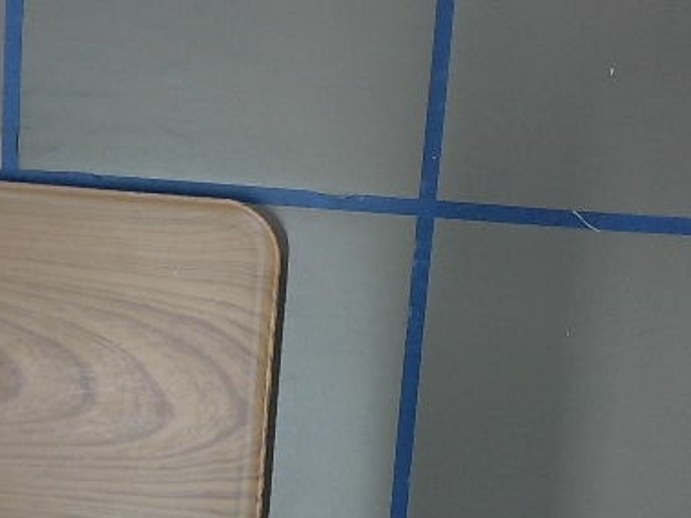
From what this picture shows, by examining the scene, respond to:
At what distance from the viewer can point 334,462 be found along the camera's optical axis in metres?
0.503

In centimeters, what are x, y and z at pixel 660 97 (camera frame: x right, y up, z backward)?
(17.7, 9.1, -48.1)

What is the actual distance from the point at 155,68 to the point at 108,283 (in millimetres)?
128

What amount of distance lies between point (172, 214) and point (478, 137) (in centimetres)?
18.1

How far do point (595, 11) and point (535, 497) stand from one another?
281 mm

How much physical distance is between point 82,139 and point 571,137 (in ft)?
0.918

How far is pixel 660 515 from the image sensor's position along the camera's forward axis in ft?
1.655

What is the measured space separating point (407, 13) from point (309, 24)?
0.056 metres

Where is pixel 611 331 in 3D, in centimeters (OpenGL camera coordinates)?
(15.4, -4.2, -49.4)

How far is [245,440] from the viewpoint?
50.0 centimetres

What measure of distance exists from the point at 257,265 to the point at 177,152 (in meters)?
0.080

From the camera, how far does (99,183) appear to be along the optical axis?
488mm

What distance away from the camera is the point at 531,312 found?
0.494 meters

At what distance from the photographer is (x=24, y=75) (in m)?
0.482

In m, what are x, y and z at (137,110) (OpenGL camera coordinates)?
(-0.120, 0.086, -0.484)

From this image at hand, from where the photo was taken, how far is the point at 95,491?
50.4 centimetres

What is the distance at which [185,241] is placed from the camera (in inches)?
19.29

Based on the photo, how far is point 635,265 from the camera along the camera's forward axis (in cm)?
49.1
